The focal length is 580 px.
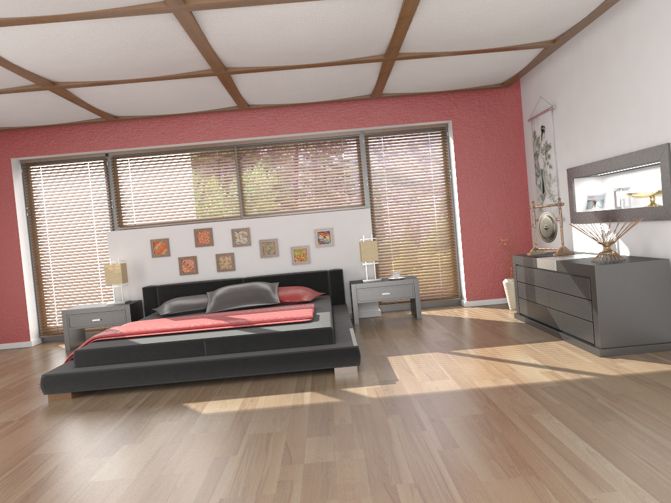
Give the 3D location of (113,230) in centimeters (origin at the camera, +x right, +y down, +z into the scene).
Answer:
(-255, -24, 667)

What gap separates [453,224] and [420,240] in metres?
0.43

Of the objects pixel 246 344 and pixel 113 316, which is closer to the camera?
pixel 246 344

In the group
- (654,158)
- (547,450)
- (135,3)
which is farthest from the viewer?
(654,158)

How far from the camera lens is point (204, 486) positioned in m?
2.36

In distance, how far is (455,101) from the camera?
648 centimetres

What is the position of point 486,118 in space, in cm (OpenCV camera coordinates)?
(169, -148, 649)

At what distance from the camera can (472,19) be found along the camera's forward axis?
3942mm

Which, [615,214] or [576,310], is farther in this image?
[615,214]

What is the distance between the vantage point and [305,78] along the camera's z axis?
5101 mm

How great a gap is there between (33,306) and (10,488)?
4598 mm

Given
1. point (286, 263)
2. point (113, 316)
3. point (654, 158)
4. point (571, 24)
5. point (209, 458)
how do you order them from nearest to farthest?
point (209, 458) → point (654, 158) → point (571, 24) → point (113, 316) → point (286, 263)

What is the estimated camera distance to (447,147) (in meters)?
6.68

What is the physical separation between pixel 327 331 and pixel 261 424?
1.15 meters

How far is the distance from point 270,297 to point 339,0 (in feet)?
9.75

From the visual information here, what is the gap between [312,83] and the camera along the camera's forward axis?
5234 millimetres

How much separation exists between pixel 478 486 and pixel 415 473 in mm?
264

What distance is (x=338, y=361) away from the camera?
157 inches

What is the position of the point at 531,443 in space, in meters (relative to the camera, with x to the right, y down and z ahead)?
(0.85, 0.83, 2.51)

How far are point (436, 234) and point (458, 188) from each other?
0.58 m

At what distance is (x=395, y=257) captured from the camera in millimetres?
6769

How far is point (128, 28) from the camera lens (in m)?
3.62
